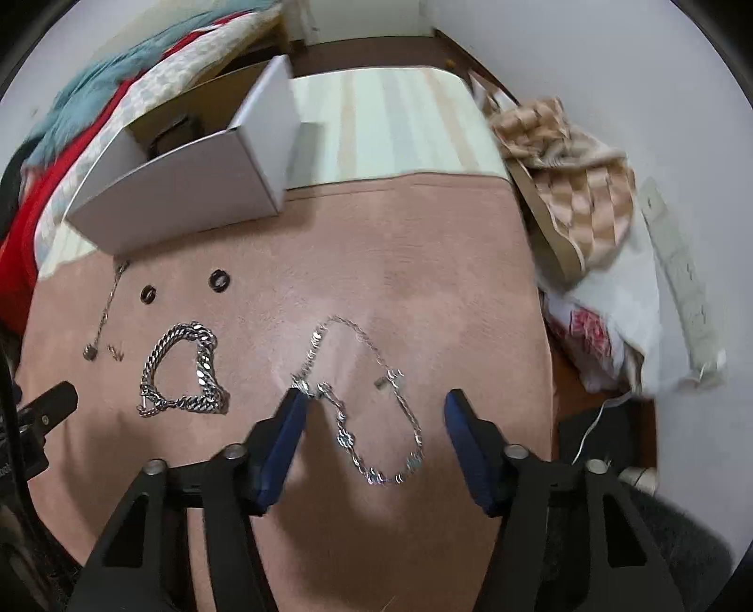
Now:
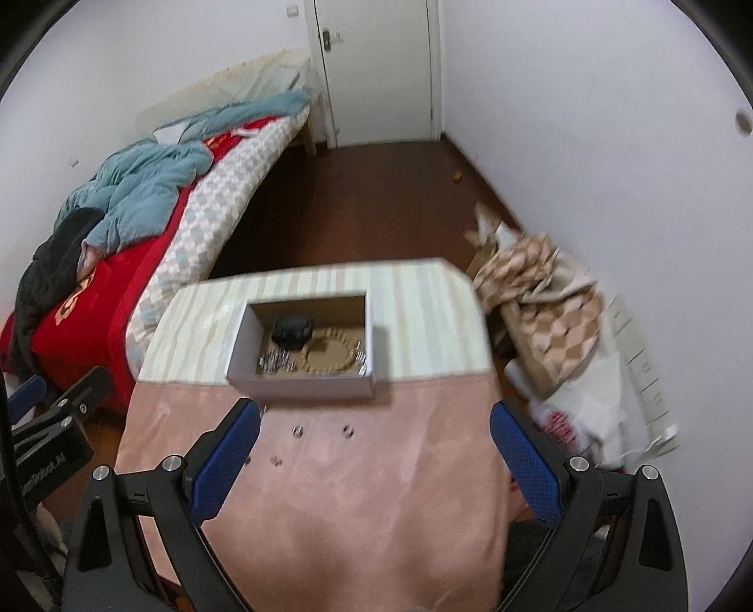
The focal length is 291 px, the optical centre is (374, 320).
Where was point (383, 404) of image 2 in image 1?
[296, 223]
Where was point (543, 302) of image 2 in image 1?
[559, 170]
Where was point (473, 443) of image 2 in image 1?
[493, 303]
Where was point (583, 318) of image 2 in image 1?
[611, 195]
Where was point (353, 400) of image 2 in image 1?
[243, 222]
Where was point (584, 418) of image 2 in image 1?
[621, 321]
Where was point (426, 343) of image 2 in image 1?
[387, 132]
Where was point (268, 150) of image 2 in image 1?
[227, 38]
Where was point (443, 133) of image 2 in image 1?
[437, 30]
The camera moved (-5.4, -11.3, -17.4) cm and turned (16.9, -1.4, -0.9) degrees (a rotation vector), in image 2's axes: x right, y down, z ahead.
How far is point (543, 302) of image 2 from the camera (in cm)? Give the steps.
Match in image 1: (559, 170)
Lens distortion: too large to triangulate
Depth ≈ 68.7 cm
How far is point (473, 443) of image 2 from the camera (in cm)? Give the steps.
Match in image 1: (493, 303)
Lens distortion: too large to triangulate
Depth ≈ 30.6 cm
